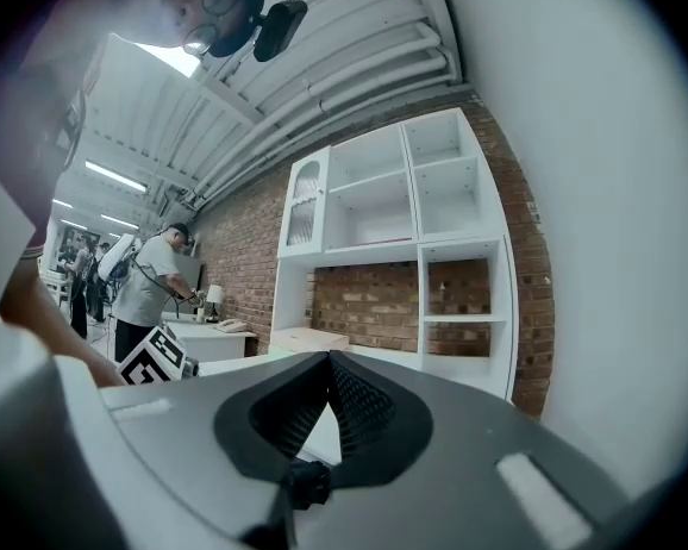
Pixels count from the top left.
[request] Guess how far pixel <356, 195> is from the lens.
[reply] 34.4 in
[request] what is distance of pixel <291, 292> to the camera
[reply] 39.5 in
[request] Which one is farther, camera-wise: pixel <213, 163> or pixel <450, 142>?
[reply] pixel <213, 163>
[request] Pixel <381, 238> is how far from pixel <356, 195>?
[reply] 10.2 in
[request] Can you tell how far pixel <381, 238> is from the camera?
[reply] 36.7 in
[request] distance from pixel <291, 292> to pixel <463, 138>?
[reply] 47.0 in
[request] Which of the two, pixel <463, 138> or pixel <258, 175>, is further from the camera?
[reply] pixel <258, 175>
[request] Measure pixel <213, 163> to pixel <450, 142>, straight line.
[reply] 118.6 in
